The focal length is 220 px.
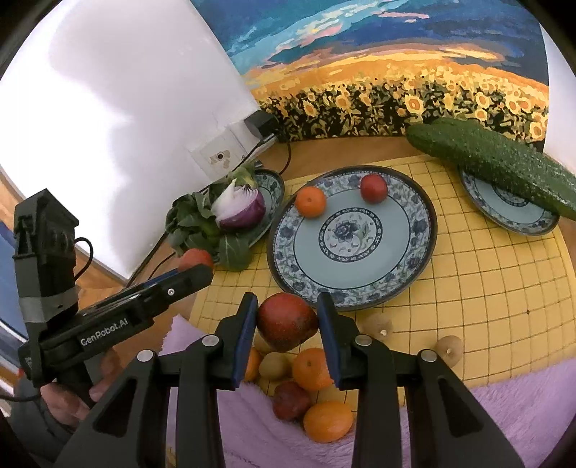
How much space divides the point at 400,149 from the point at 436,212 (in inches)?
5.08

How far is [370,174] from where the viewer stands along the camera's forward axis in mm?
212

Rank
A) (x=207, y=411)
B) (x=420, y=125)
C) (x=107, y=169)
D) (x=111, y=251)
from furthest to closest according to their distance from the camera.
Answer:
(x=111, y=251) > (x=107, y=169) > (x=420, y=125) > (x=207, y=411)

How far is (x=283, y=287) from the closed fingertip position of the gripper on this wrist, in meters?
0.07

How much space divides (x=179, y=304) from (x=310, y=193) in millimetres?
244

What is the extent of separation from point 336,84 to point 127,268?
0.57 m

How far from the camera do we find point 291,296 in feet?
0.37

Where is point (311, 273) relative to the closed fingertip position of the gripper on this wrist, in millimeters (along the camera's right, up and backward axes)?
(21, 5, -84)

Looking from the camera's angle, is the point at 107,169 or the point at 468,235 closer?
the point at 468,235

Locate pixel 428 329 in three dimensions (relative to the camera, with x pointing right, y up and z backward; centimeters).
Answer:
(11.1, -7.0, -13.9)

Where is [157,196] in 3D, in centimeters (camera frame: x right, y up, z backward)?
(-26.5, 9.1, -38.5)

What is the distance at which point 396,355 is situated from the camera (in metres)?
0.07

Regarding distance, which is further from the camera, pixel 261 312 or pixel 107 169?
pixel 107 169

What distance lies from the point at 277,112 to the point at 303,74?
0.10m

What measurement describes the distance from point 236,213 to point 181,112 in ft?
0.84

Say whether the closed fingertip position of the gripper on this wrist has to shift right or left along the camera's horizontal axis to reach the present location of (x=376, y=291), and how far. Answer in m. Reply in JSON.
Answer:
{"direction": "right", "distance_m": 0.071}

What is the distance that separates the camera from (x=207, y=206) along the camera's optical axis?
0.919 feet

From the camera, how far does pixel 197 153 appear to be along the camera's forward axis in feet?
1.24

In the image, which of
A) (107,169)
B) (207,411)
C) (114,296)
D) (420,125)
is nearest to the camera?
(207,411)

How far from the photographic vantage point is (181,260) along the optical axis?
17.4 cm

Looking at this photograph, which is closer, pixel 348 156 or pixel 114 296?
pixel 114 296

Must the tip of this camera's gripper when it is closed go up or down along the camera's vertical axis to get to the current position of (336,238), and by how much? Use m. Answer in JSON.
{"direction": "up", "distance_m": 0.040}

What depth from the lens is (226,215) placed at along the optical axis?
253mm

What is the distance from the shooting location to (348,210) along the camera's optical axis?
0.782 ft

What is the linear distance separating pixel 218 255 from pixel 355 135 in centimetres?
28.5

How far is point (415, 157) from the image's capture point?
24.2 centimetres

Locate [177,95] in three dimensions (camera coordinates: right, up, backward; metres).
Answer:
(-0.200, 0.263, -0.296)
